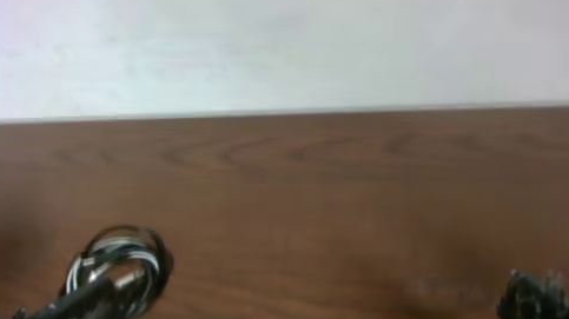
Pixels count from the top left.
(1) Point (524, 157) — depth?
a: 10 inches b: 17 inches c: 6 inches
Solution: b: 17 inches
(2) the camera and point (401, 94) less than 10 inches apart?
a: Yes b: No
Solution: b: No
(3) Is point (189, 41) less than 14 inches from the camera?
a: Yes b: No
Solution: b: No
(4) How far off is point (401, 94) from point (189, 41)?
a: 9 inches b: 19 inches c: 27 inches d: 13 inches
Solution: d: 13 inches
